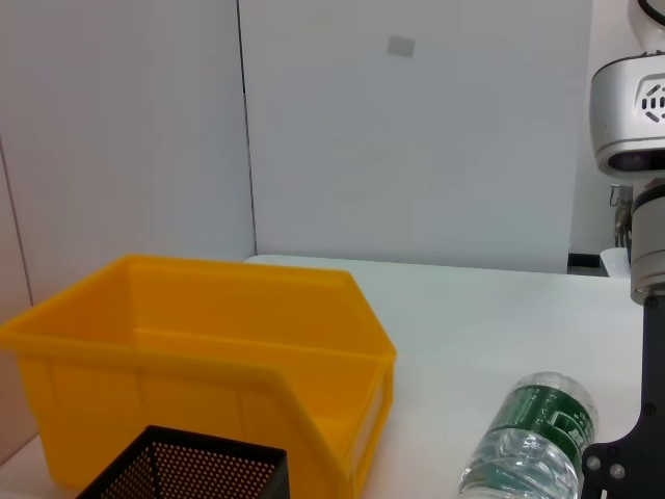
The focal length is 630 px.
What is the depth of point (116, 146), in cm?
55.2
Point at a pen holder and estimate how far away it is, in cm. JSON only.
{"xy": [188, 473], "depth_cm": 29.9}
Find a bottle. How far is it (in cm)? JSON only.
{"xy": [530, 442], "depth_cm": 36.4}
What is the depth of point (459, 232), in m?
0.784
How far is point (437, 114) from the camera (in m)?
0.745
